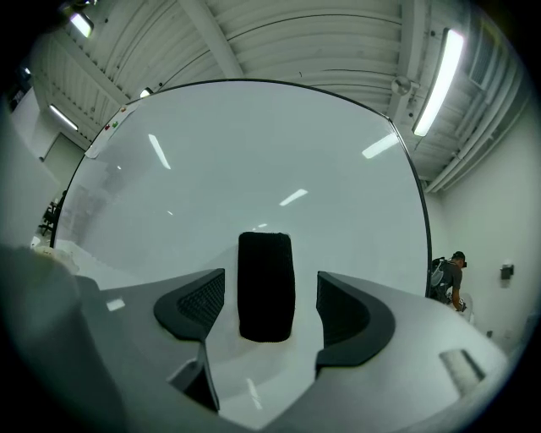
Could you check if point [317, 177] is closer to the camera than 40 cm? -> yes
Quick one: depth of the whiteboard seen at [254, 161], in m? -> 0.173 m
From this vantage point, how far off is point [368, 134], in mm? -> 219 mm
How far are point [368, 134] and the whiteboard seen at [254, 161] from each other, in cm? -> 27.2 cm
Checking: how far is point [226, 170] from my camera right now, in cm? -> 16.7 cm
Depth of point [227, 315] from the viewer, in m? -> 0.117 m
